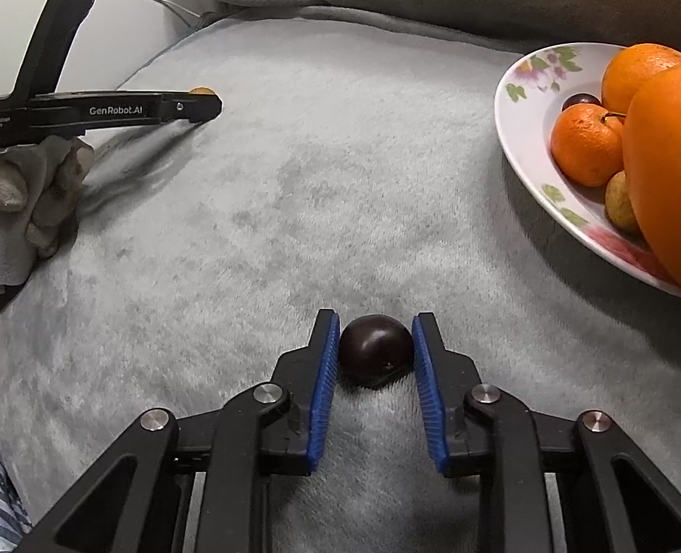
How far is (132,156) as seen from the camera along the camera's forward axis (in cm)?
24.5

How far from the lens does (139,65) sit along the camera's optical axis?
14.63 inches

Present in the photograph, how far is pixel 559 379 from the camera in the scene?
0.107m

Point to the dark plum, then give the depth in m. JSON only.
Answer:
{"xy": [375, 350], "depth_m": 0.113}

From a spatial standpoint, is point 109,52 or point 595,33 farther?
point 109,52

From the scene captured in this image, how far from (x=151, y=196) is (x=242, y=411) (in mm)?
183

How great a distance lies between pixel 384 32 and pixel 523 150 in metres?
0.210

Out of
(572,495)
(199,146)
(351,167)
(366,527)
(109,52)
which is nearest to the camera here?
(572,495)

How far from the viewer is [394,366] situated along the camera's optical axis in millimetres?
116

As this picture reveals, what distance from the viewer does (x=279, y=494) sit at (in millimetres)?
107

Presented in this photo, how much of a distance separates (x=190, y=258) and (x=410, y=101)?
0.153 meters

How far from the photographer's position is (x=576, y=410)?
0.099 meters

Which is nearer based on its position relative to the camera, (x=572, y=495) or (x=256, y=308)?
(x=572, y=495)

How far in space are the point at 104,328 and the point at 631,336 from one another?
0.230 m

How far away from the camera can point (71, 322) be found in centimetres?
16.7

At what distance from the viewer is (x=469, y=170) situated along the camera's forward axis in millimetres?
164

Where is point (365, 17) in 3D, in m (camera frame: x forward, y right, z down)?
(0.280, 0.019, -0.234)

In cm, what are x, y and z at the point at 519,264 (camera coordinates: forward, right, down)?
(13.3, 6.9, -0.3)

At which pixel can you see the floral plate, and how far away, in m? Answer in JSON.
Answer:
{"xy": [526, 137], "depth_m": 0.138}
